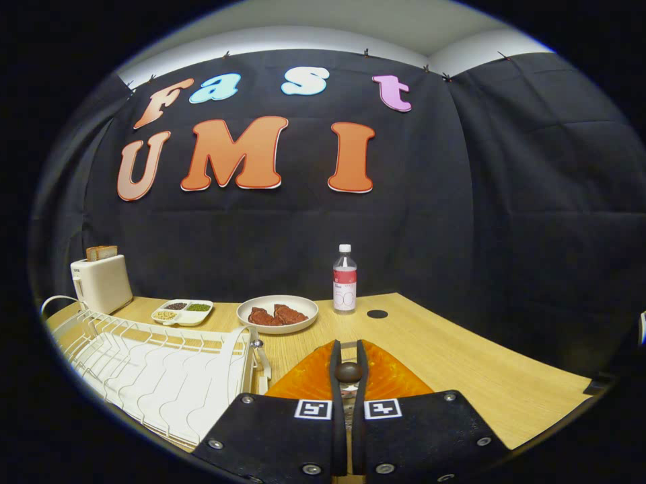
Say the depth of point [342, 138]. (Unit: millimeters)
~711 millimeters
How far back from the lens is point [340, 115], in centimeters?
~70.5 centimeters
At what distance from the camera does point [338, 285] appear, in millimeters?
~524 millimeters
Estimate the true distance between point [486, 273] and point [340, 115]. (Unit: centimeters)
~90.8 centimeters
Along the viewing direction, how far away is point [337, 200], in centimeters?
~71.9 centimeters
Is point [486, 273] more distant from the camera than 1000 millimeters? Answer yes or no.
no
